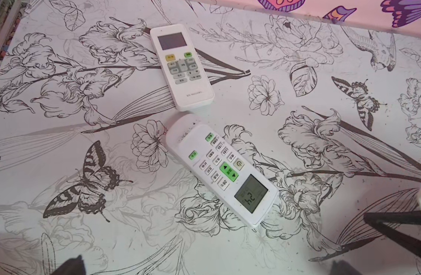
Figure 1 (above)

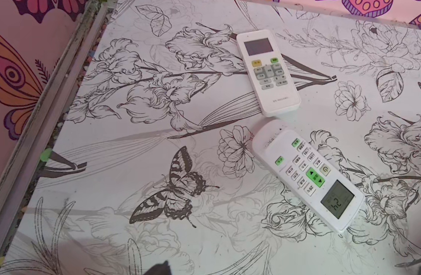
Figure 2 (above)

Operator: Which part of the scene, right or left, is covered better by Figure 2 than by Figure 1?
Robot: Left
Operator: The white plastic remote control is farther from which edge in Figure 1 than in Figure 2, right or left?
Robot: Right
